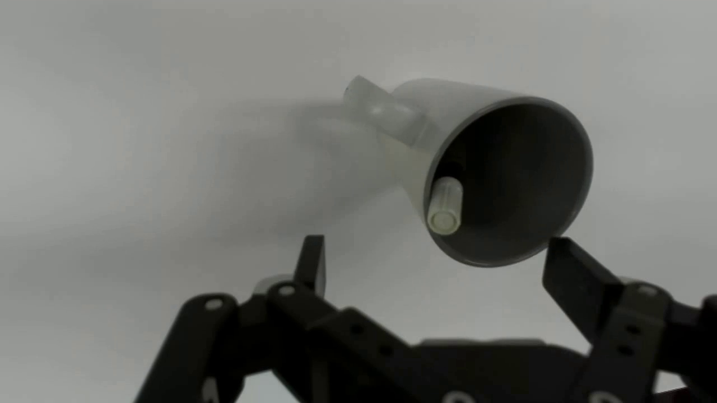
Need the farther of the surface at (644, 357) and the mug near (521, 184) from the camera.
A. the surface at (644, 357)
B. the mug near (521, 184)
B
